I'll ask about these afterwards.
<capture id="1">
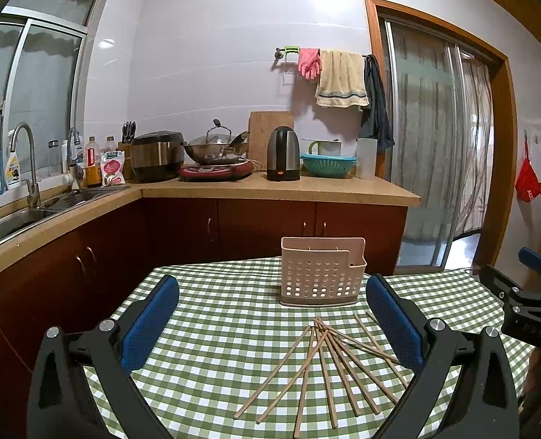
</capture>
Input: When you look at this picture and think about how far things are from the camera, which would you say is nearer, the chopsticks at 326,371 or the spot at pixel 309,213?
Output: the chopsticks at 326,371
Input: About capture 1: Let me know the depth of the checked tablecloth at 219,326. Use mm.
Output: approx. 420 millimeters
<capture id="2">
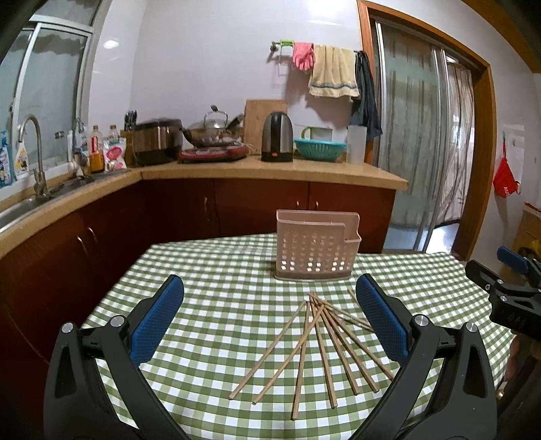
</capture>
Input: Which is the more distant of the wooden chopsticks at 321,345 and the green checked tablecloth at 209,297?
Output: the green checked tablecloth
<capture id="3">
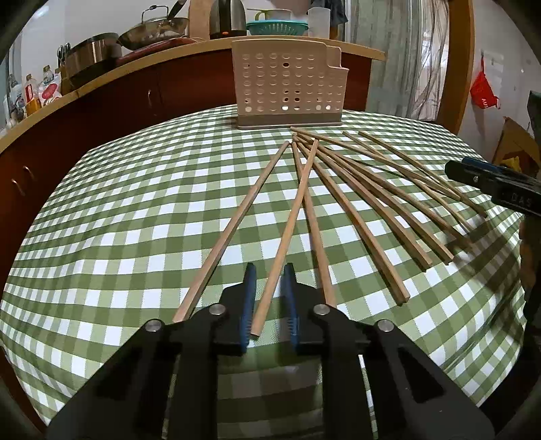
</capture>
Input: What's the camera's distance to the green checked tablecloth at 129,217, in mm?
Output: approx. 170 millimeters
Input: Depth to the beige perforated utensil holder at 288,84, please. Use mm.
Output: approx. 264 millimeters
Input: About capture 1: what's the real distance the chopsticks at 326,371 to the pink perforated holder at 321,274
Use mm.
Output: approx. 202 millimeters
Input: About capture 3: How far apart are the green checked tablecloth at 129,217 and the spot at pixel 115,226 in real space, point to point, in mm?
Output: approx. 18 millimeters
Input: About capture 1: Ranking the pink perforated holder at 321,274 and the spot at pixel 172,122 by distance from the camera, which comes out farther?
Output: the spot at pixel 172,122
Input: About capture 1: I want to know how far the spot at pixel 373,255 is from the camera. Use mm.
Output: approx. 845 millimeters
